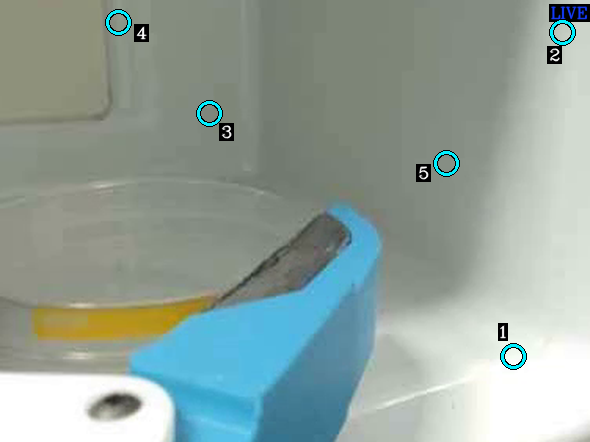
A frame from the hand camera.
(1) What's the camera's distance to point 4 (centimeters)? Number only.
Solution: 35.9
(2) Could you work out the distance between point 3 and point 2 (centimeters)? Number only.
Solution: 23.7
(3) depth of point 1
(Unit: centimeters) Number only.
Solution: 21.4
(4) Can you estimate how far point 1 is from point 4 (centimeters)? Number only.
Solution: 25.6
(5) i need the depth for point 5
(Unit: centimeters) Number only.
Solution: 26.1
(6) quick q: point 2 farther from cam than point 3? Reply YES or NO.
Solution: NO.
